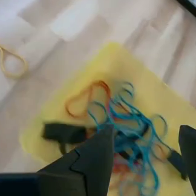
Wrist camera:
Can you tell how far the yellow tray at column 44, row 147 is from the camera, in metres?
The camera is 0.263 m from the yellow tray at column 44, row 147.
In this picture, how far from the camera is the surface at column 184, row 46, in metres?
The depth is 0.437 m.
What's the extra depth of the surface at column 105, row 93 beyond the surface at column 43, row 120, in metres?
It's 0.044 m farther away.
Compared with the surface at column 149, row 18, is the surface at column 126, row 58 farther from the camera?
no
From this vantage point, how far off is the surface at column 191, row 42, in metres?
About 0.453 m.
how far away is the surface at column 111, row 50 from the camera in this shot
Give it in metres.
Looks like 0.360 m.
